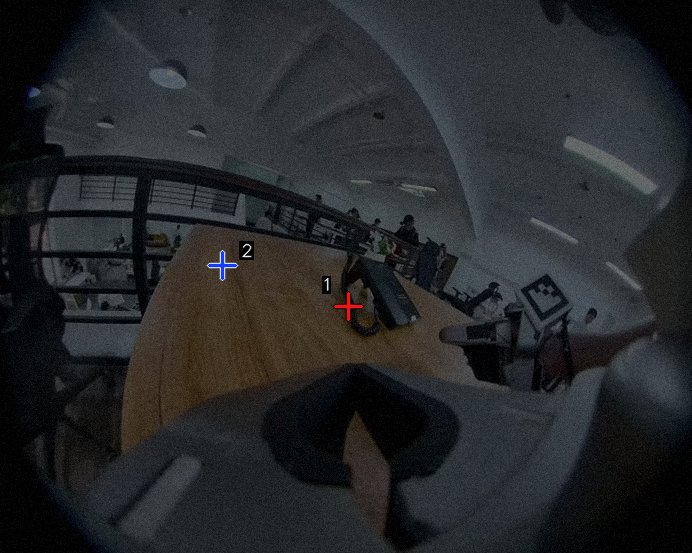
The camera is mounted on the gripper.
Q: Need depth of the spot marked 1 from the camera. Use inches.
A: 14.1 inches
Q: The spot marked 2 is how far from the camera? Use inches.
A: 12.9 inches
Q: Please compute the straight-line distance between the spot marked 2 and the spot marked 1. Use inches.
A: 12.3 inches
